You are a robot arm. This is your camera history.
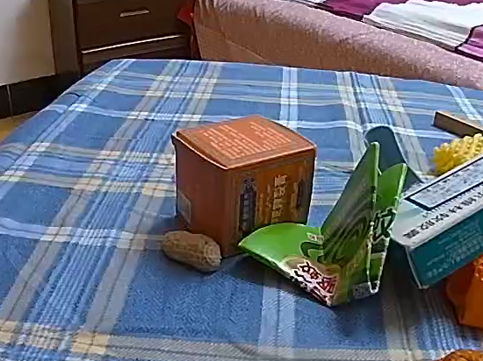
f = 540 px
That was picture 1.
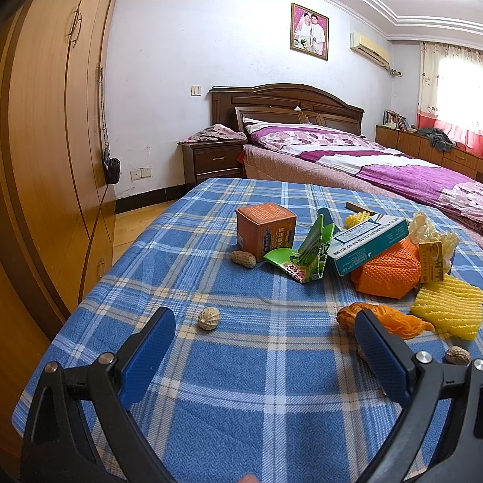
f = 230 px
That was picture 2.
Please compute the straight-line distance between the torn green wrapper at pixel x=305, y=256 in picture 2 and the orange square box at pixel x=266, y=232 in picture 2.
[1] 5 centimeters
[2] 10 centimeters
[1] 5 centimeters
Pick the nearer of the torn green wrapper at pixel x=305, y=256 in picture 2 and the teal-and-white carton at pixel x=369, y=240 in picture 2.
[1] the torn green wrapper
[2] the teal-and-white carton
[2] the teal-and-white carton
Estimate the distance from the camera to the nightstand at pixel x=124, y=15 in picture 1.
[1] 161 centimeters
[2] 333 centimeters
[1] 161 centimeters
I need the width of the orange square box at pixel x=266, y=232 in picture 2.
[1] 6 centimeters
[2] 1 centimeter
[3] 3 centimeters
[1] 6 centimeters
